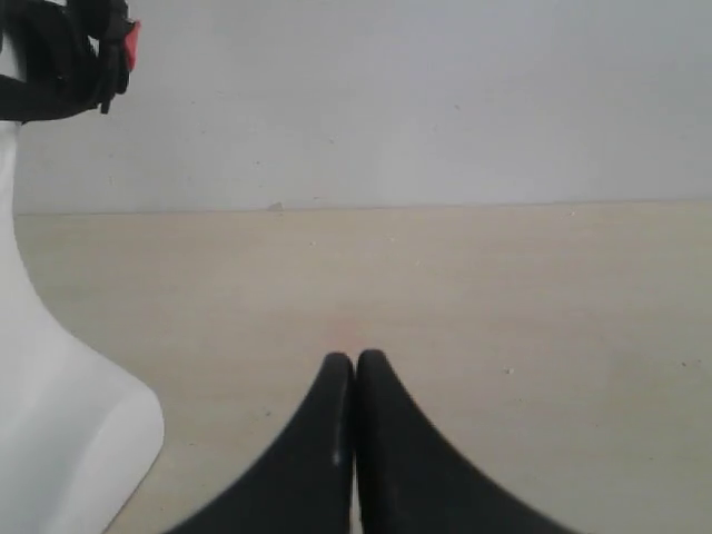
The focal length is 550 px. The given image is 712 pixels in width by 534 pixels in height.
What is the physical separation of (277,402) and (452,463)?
0.359 m

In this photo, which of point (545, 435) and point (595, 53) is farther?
point (595, 53)

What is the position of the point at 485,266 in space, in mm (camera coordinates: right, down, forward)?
(137, 22, 573)

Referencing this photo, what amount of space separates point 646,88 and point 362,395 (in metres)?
0.634

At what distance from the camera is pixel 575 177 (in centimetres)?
67.0

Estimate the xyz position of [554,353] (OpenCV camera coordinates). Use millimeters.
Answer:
(162, 87, 446)

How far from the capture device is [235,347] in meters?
0.478

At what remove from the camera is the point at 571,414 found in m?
0.387

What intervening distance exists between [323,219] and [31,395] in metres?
0.435

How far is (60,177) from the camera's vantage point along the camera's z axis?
2.451ft

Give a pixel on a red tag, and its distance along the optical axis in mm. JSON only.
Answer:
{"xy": [131, 42], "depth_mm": 282}

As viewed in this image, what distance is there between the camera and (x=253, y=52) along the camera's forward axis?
0.633 meters

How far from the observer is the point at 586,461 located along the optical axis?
13.83 inches

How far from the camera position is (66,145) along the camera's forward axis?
72.1 centimetres

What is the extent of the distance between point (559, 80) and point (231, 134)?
39.0 centimetres

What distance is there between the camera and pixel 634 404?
392mm

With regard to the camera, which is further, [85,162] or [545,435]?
[85,162]

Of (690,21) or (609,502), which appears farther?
(690,21)
